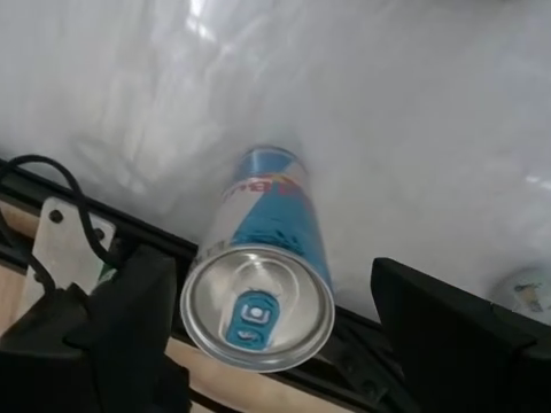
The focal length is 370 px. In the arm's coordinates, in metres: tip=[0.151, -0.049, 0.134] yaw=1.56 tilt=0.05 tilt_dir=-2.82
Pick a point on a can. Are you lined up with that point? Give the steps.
Can: at (257, 310)
Spot straight below the gripper: (270, 245)
Gap right in the image ~ -0.004 m
Gap up in the image ~ -0.025 m
Image right, in the arm's axes = (cos(yaw), sin(yaw)) = (cos(1.56), sin(1.56)) = (0.011, 1.000)
Image up, in the arm's axes = (-sin(yaw), cos(yaw)) = (-1.000, 0.011)
Move = gap right * image right + gap up * image up = -0.004 * (0.011, 1.000) + (-0.025) * (-1.000, 0.011) = (0.025, -0.004) m
Target = tip + move = (0.151, -0.049) + (0.025, -0.004) = (0.176, -0.053) m
Length of the move = sqrt(0.025**2 + (-0.004)**2) = 0.025 m
Lined up (within 0.02 m)? 0.025 >= 0.02, so no
